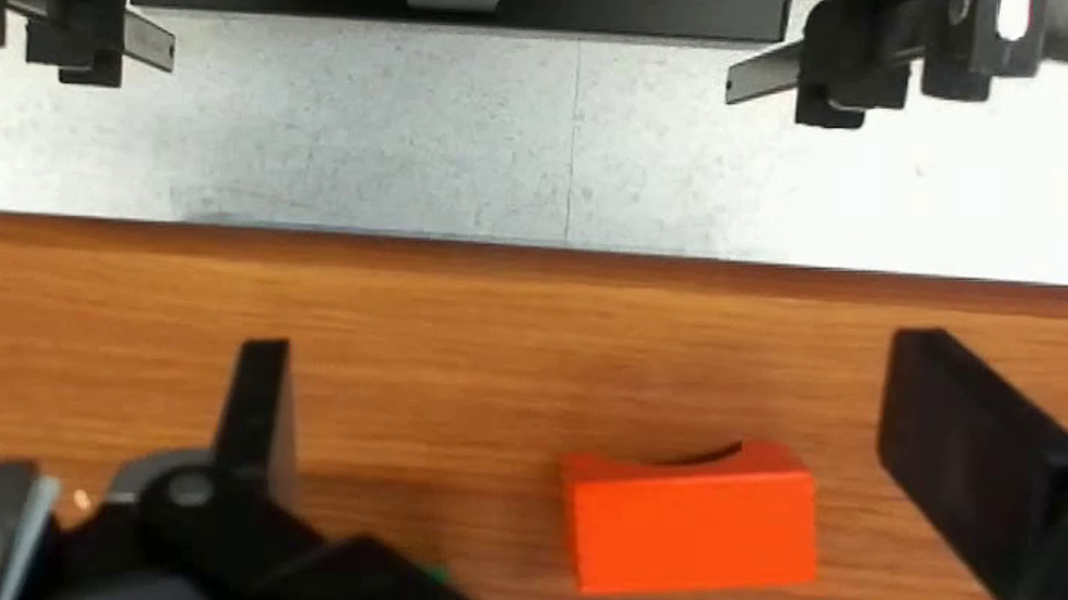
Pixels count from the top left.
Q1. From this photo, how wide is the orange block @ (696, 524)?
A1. 3.4cm.

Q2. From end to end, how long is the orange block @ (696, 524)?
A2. 6.5cm.

